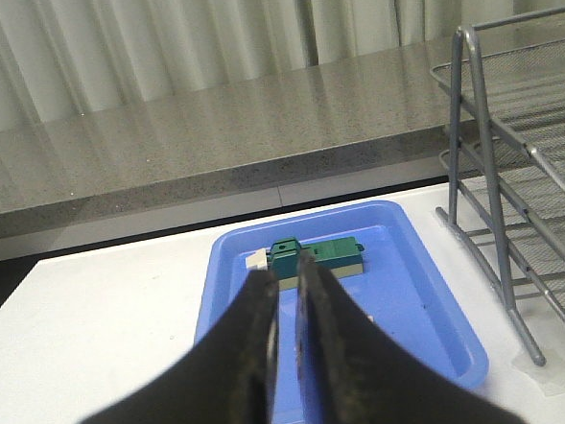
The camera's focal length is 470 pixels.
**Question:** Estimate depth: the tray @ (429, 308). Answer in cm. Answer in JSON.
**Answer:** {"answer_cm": 48.1}

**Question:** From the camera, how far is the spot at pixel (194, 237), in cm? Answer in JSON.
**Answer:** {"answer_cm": 74.3}

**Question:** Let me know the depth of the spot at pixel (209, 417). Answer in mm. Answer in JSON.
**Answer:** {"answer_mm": 62}

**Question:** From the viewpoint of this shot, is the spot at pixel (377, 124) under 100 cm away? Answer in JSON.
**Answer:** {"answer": true}

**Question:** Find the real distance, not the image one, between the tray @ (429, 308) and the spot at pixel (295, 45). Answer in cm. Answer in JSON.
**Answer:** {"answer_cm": 89.8}

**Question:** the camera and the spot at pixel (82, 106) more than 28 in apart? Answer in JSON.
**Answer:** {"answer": true}

